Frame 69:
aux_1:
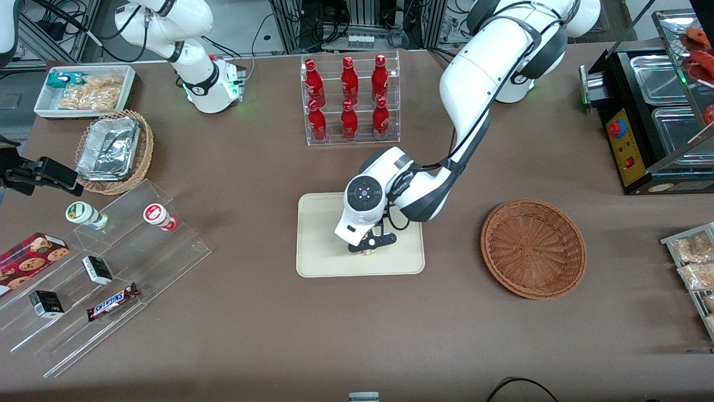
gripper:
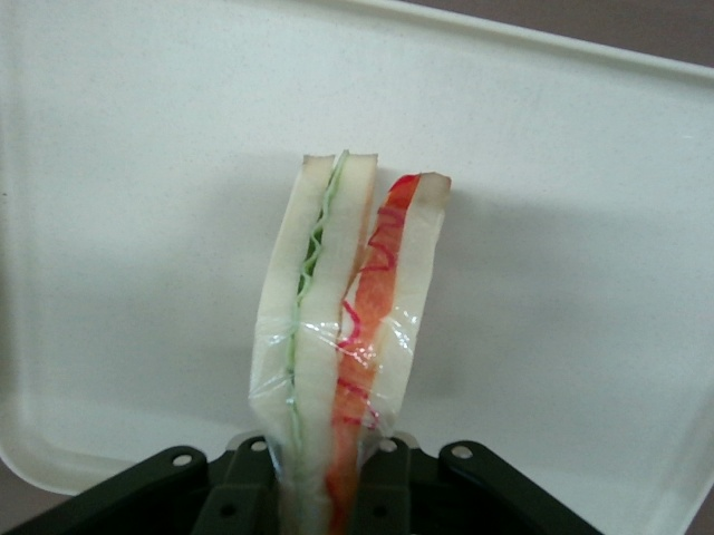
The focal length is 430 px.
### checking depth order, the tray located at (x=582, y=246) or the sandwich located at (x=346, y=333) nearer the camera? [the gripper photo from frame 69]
the sandwich

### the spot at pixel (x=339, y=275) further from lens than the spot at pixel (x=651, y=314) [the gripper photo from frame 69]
nope

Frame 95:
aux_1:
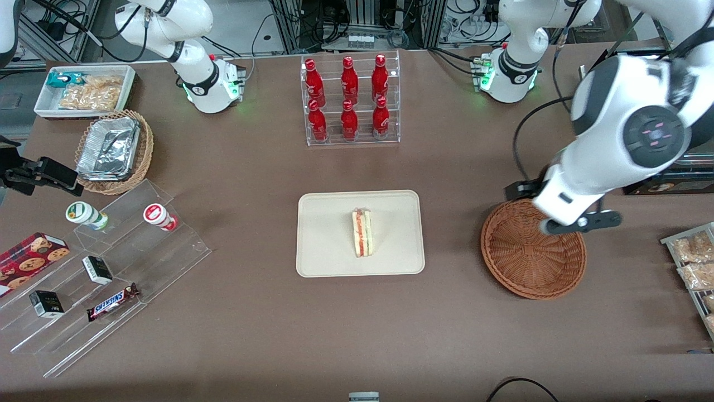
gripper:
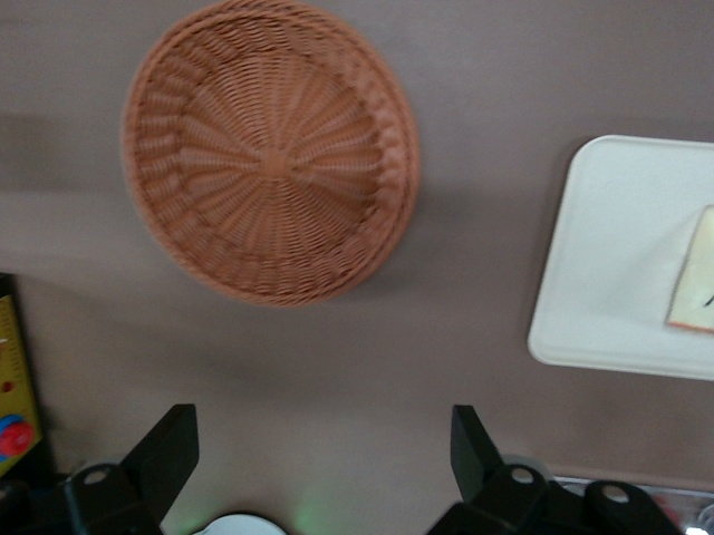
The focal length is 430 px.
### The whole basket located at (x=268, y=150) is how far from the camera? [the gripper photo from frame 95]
45.8 centimeters

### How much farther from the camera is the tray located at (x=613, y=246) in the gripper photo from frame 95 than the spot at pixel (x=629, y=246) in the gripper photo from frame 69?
27.9 centimeters

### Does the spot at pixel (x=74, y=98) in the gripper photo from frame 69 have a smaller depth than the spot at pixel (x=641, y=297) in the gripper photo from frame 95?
yep

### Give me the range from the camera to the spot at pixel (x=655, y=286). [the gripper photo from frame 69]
20.2 centimeters

